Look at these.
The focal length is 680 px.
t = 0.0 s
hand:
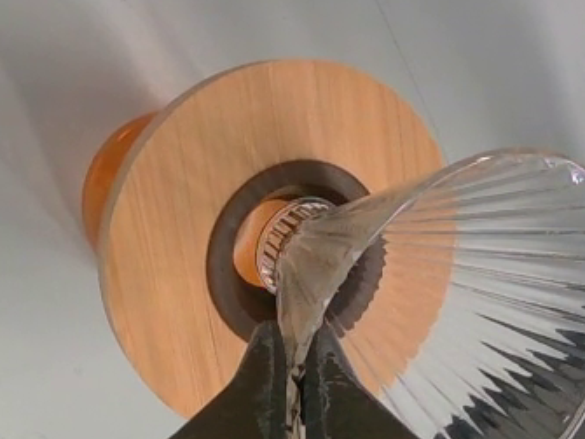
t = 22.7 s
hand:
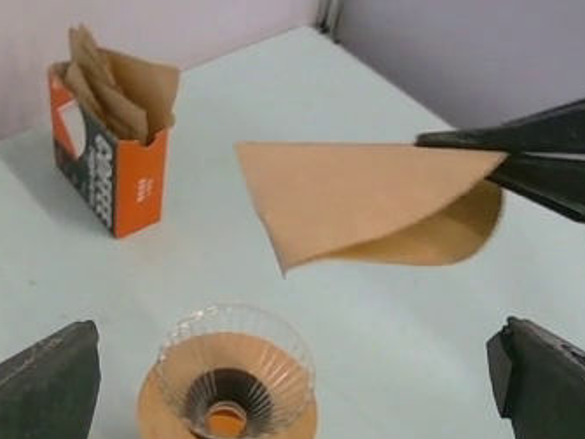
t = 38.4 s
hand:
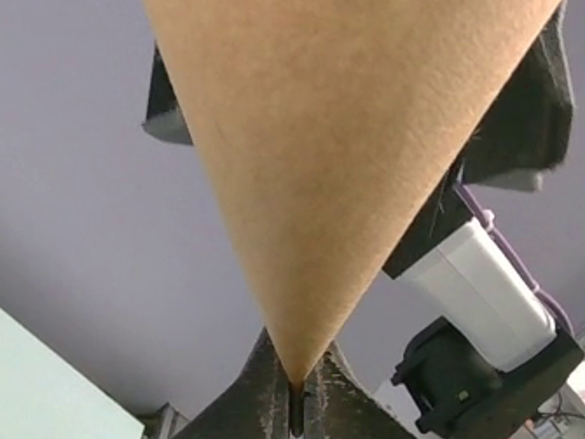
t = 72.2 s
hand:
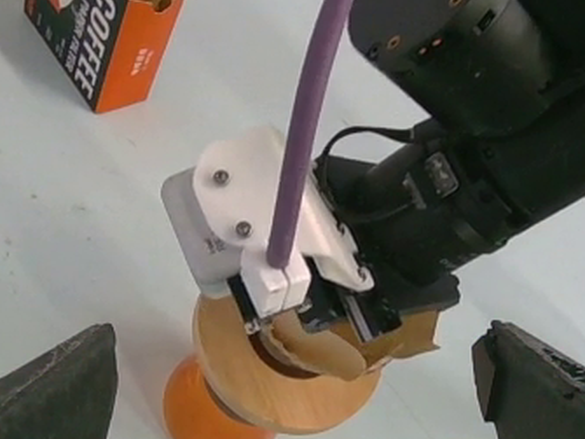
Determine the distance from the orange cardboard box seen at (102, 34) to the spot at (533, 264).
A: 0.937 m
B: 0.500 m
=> B
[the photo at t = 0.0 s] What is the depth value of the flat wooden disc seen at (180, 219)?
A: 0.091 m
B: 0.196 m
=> B
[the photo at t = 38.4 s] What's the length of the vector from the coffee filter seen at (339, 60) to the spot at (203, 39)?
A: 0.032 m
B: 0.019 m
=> B
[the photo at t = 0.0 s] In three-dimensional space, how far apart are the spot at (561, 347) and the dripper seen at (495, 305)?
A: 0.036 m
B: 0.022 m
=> B
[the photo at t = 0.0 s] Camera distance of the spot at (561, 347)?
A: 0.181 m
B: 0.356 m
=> A
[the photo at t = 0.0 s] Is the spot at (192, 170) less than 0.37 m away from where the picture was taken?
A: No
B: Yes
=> B
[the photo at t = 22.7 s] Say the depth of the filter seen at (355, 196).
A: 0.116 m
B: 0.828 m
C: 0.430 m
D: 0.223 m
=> D
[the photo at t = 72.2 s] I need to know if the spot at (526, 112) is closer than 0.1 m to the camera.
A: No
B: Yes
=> A
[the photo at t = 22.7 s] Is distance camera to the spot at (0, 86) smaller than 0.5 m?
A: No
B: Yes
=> A
